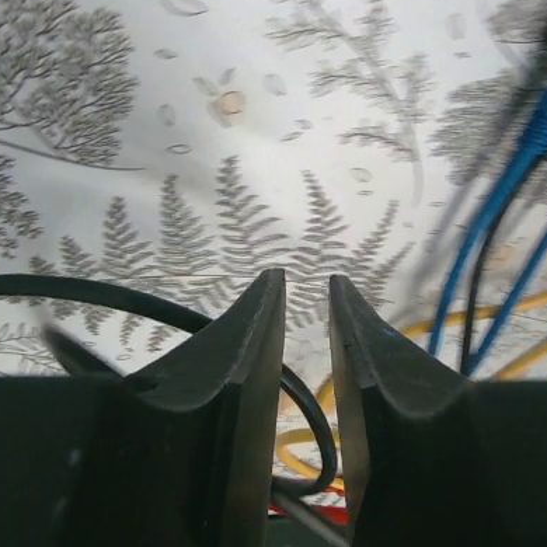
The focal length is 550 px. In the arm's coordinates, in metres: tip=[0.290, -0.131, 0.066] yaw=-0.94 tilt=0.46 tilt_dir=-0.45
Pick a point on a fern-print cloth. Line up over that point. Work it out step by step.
Fern-print cloth: at (167, 87)
Going straight down, the gripper lands at: (247, 187)
Error right in the picture: about -0.021 m
Error up in the picture: about 0.040 m
Picture right, in the arm's axes = (cos(yaw), sin(yaw)) = (cos(-0.94), sin(-0.94)) = (0.590, -0.808)
Picture up, in the arm's axes = (-sin(yaw), cos(yaw)) = (0.808, 0.590)
Move = error right * picture right + error up * picture up = -0.021 * (0.590, -0.808) + 0.040 * (0.808, 0.590) = (0.020, 0.041) m
Target = tip + move = (0.290, -0.131) + (0.020, 0.041) = (0.310, -0.090) m
Length of the move = sqrt(0.020^2 + 0.041^2) = 0.046 m
Lined up to begin with (within 0.02 m)? 0.046 >= 0.02, so no
